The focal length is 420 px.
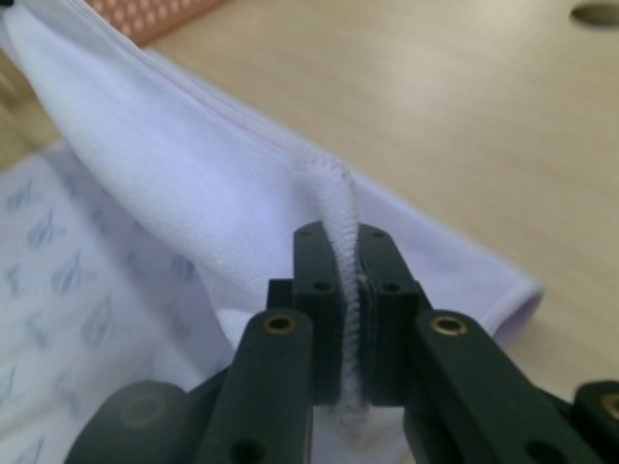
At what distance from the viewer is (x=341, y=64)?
0.364 m

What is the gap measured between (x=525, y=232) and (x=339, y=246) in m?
0.177

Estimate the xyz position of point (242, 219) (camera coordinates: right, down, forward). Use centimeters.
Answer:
(-2.1, -0.4, 13.5)

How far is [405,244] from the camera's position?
23.0cm

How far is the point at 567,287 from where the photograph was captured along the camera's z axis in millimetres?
209

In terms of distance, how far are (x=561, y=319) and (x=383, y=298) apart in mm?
166

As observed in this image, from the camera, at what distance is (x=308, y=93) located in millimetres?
344

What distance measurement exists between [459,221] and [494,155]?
6.1cm

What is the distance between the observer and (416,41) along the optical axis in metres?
0.369

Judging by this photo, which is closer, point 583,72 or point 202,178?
point 202,178

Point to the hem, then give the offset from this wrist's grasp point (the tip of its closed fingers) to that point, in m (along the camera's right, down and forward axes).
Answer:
(339, 232), offset (0.000, -0.006, -0.015)

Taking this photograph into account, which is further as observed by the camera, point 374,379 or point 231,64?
point 231,64

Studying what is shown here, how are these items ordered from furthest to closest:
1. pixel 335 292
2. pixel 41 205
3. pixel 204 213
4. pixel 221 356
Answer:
pixel 41 205 > pixel 221 356 > pixel 204 213 > pixel 335 292

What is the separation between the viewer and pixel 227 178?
0.473ft

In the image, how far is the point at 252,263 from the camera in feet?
0.416

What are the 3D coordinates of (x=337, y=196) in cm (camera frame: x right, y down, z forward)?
(0.7, -0.9, 10.6)

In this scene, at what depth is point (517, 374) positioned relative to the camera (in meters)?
0.058

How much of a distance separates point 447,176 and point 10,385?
10.86 inches
